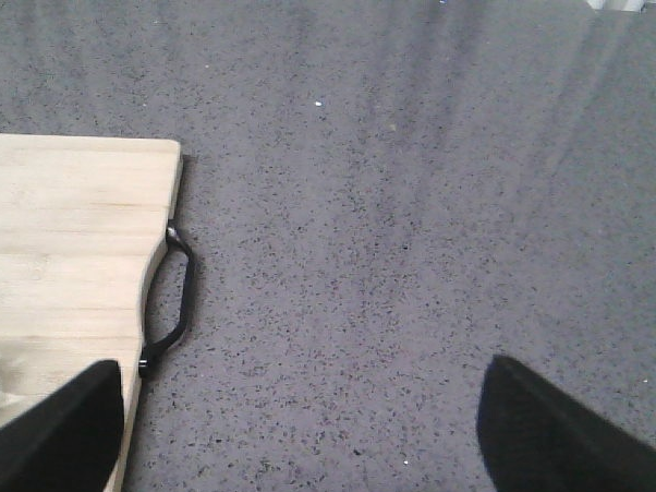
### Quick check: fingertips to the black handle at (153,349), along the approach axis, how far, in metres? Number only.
0.161

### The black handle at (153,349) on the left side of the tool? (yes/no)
yes

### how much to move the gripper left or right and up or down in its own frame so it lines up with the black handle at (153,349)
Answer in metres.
left 0.086, down 0.085

